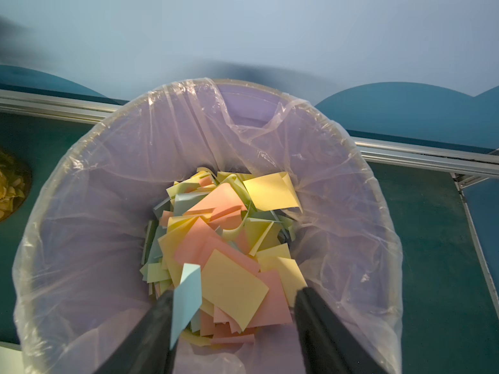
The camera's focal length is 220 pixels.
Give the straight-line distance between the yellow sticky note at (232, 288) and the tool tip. 0.157 meters
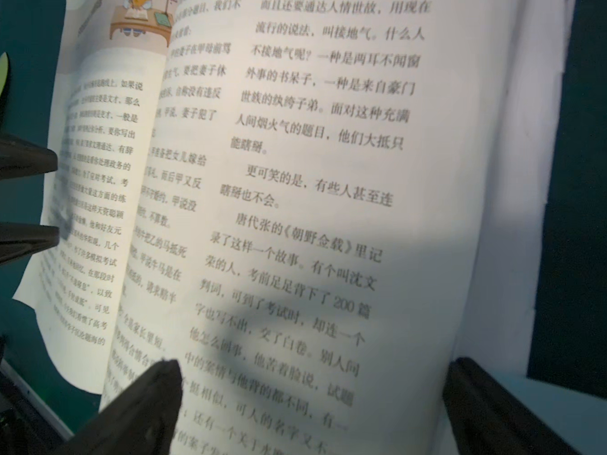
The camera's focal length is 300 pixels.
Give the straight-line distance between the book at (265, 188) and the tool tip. 0.064 meters
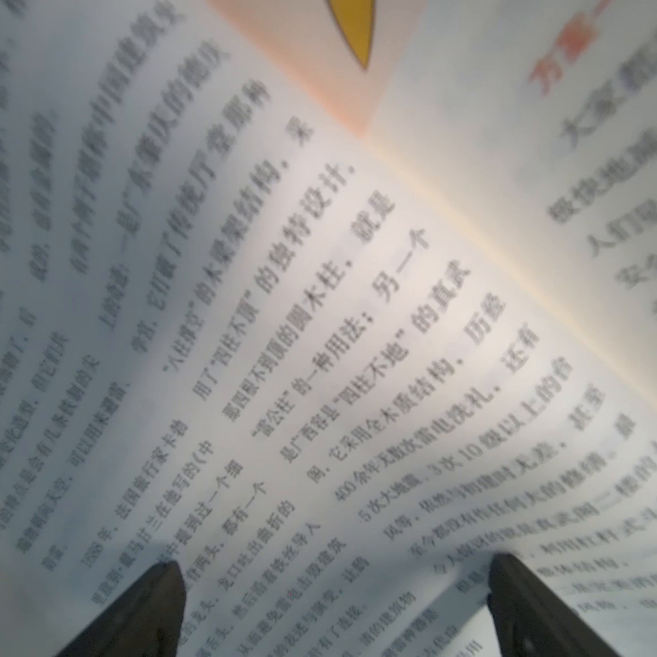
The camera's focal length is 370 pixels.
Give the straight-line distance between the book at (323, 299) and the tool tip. 0.062 meters
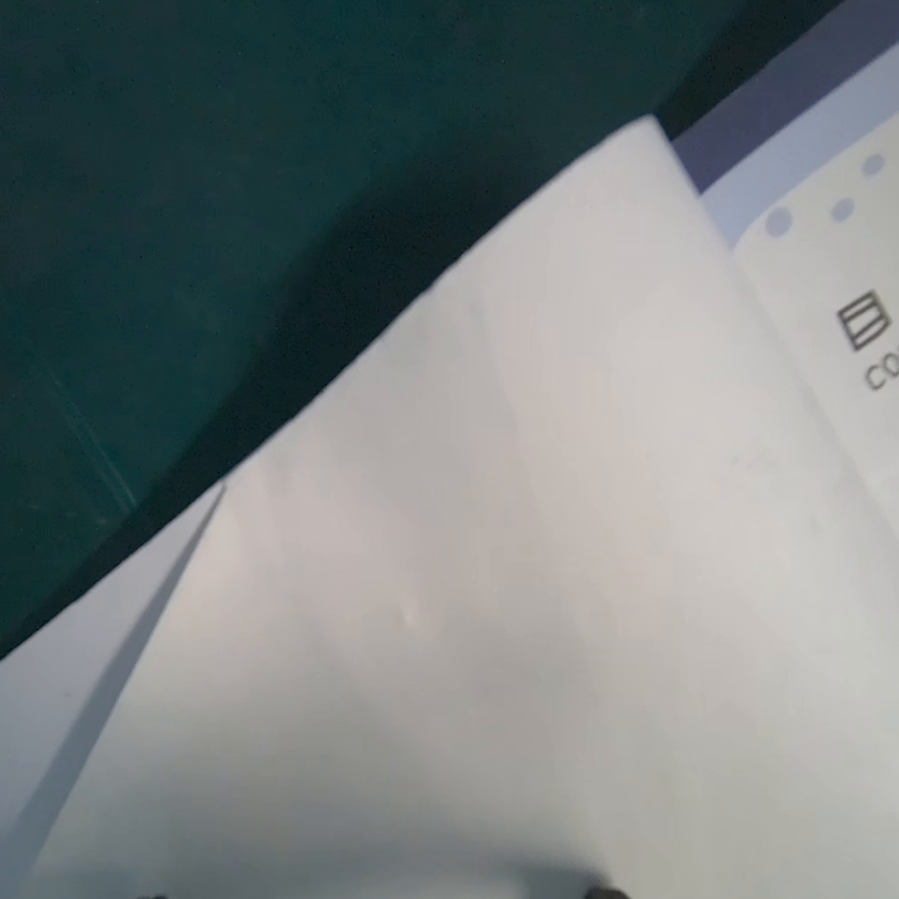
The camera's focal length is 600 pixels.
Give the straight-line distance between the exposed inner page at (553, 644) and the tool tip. 0.044 meters
